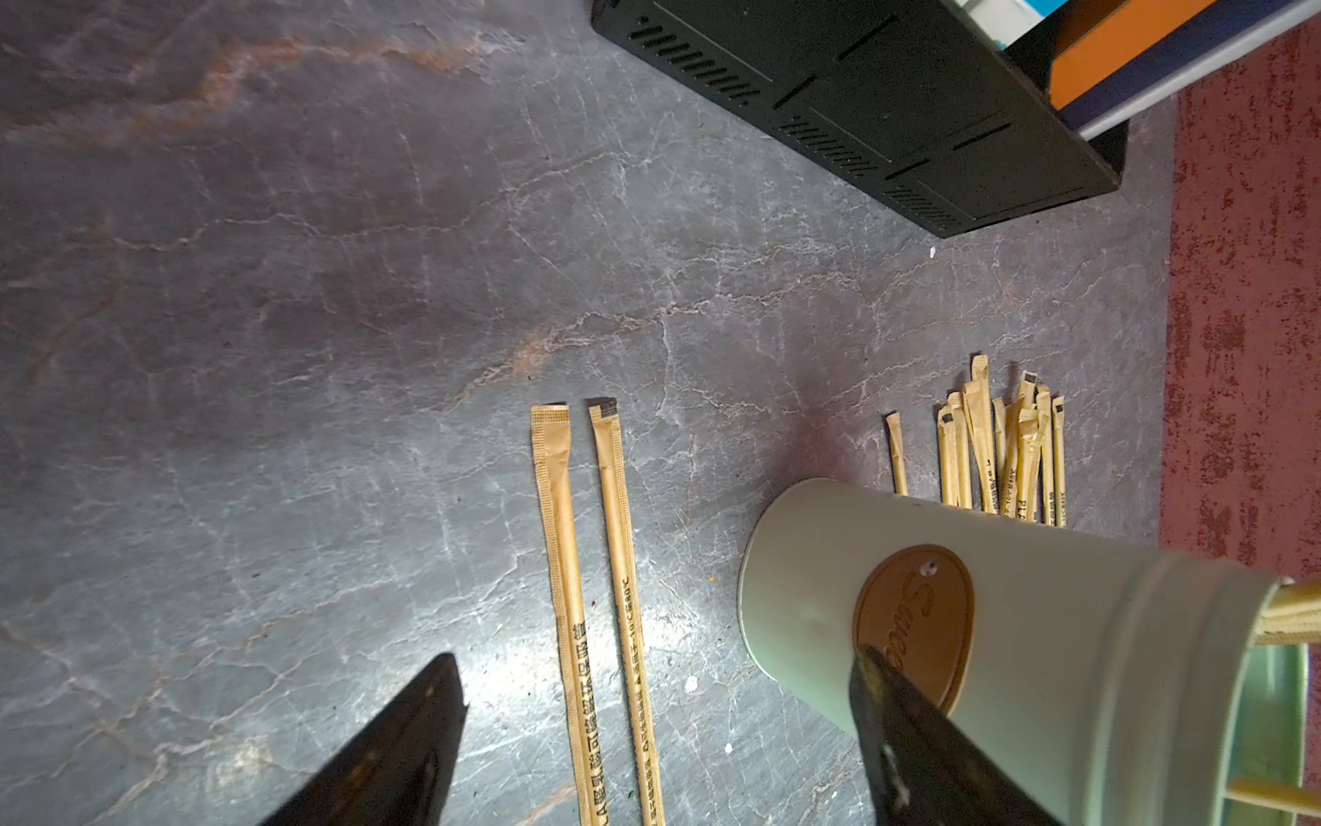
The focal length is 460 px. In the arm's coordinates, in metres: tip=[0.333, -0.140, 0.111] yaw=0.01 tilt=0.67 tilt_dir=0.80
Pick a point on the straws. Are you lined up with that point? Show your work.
Straws: at (563, 545)
Going straight down, the gripper lands at: (531, 546)
Error right in the picture: about 0.012 m
Error up in the picture: about 0.000 m
Picture right, in the arm's axes = (cos(yaw), sin(yaw)) = (cos(0.01), sin(0.01)) = (1.000, 0.010)
Picture up, in the arm's axes = (-sin(yaw), cos(yaw)) = (-0.010, 1.000)
Move = error right * picture right + error up * picture up = 0.012 * (1.000, 0.010) + 0.000 * (-0.010, 1.000) = (0.012, 0.000) m
Goal = tip + move = (0.333, -0.140) + (0.012, 0.000) = (0.345, -0.140) m
Distance to move = sqrt(0.012^2 + 0.000^2) = 0.012 m
Lined up (within 0.02 m)? 0.012 < 0.02, so yes
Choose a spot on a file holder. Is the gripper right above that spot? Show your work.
File holder: at (893, 94)
Going straight down, the gripper lands at: (531, 546)
Error right in the picture: about 0.138 m
Error up in the picture: about 0.175 m
Picture right, in the arm's axes = (cos(yaw), sin(yaw)) = (cos(0.01), sin(0.01)) = (1.000, 0.010)
Picture up, in the arm's axes = (-sin(yaw), cos(yaw)) = (-0.010, 1.000)
Move = error right * picture right + error up * picture up = 0.138 * (1.000, 0.010) + 0.175 * (-0.010, 1.000) = (0.136, 0.176) m
Goal = tip + move = (0.333, -0.140) + (0.136, 0.176) = (0.469, 0.036) m
Distance to move = sqrt(0.136^2 + 0.176^2) = 0.222 m
Lined up (within 0.02 m)? 0.222 >= 0.02, so no
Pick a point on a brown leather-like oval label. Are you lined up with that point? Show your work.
Brown leather-like oval label: at (920, 614)
Going straight down, the gripper lands at: (531, 546)
Error right in the picture: about 0.110 m
Error up in the picture: about -0.015 m
Picture right, in the arm's axes = (cos(yaw), sin(yaw)) = (cos(0.01), sin(0.01)) = (1.000, 0.010)
Picture up, in the arm's axes = (-sin(yaw), cos(yaw)) = (-0.010, 1.000)
Move = error right * picture right + error up * picture up = 0.110 * (1.000, 0.010) + (-0.015) * (-0.010, 1.000) = (0.110, -0.014) m
Goal = tip + move = (0.333, -0.140) + (0.110, -0.014) = (0.443, -0.154) m
Distance to move = sqrt(0.110^2 + (-0.014)^2) = 0.111 m
Lined up (within 0.02 m)? 0.111 >= 0.02, so no
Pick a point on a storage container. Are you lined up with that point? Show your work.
Storage container: at (1058, 643)
Going straight down, the gripper lands at: (531, 546)
Error right in the picture: about 0.116 m
Error up in the picture: about -0.011 m
Picture right, in the arm's axes = (cos(yaw), sin(yaw)) = (cos(0.01), sin(0.01)) = (1.000, 0.010)
Picture up, in the arm's axes = (-sin(yaw), cos(yaw)) = (-0.010, 1.000)
Move = error right * picture right + error up * picture up = 0.116 * (1.000, 0.010) + (-0.011) * (-0.010, 1.000) = (0.116, -0.010) m
Goal = tip + move = (0.333, -0.140) + (0.116, -0.010) = (0.449, -0.150) m
Distance to move = sqrt(0.116^2 + (-0.010)^2) = 0.116 m
Lined up (within 0.02 m)? 0.116 >= 0.02, so no
